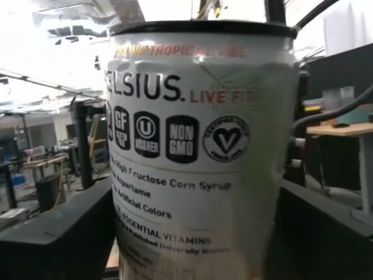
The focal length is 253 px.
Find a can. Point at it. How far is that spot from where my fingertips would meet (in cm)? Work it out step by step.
Where the fingertips would meet: pixel (196, 186), depth ≈ 11.0 cm
Can: pixel (198, 156), depth ≈ 6.5 cm
Forward = object depth - fingertip depth = 6.5 - 11.0 = -4.5 cm
Right of the fingertips ≈ -0.4 cm
Down from the fingertips ≈ -1.5 cm
Total distance = sqrt(forward^2 + right^2 + down^2) = sqrt((-4.5)^2 + (-0.4)^2 + (-1.5)^2) = 4.8 cm
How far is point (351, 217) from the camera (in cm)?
6.7
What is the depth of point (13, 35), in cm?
339.5
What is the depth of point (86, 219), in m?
0.071
